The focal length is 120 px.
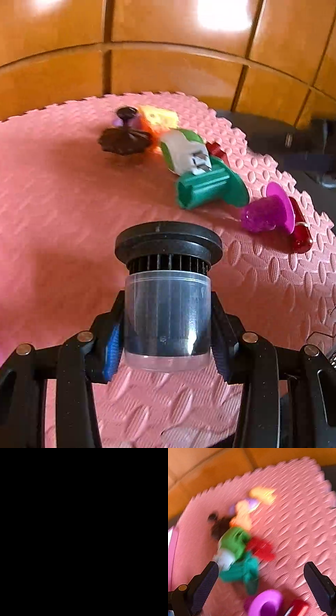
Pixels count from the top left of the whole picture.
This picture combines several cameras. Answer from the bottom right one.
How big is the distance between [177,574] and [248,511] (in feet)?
0.856

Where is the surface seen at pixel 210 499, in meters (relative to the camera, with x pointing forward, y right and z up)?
(0.444, -0.163, 0.125)

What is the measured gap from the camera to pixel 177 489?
550 millimetres

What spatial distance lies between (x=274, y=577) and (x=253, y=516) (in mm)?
146

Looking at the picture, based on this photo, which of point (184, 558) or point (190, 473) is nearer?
point (184, 558)

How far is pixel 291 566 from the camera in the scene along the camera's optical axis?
172 mm

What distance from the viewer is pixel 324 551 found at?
0.159 metres

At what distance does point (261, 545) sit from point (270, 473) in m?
0.278

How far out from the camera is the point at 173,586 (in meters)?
0.262

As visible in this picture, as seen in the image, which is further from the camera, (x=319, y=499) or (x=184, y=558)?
(x=184, y=558)

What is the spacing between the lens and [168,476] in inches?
18.79

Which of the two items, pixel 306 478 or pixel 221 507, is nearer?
pixel 306 478

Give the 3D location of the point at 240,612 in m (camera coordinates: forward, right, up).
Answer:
(0.161, -0.020, -0.127)

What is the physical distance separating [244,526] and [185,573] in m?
0.199

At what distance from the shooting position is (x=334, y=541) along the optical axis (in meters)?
0.158

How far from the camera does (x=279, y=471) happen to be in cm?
34.1

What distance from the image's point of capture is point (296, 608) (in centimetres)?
11.4

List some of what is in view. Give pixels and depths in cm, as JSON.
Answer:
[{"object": "magenta cup", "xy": [265, 610], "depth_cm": 12.6}]
